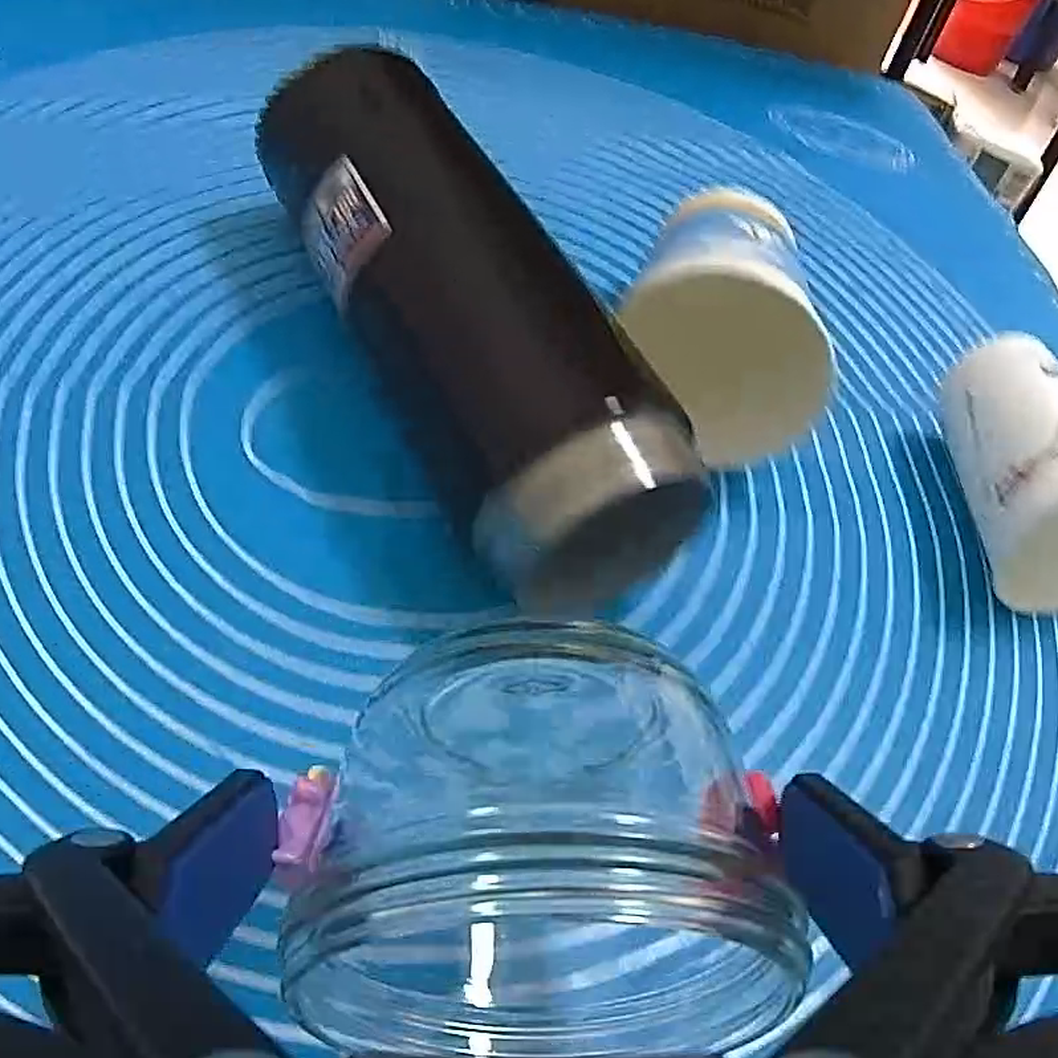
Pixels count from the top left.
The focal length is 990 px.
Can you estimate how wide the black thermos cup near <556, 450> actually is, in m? Best guess: 0.059 metres.
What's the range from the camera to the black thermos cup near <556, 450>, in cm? The black thermos cup near <556, 450> sits about 22.2 centimetres away.
